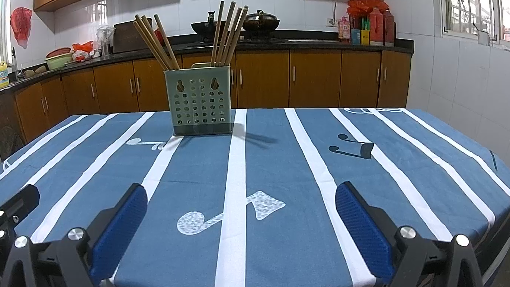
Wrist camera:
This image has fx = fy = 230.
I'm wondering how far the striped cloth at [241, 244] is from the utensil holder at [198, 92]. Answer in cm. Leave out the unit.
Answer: 31.0
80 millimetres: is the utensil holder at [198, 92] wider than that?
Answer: yes
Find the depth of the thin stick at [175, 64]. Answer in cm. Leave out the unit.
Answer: 42.1
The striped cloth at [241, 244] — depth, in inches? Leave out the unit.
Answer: 8.6
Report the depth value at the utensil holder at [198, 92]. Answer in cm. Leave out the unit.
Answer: 44.8
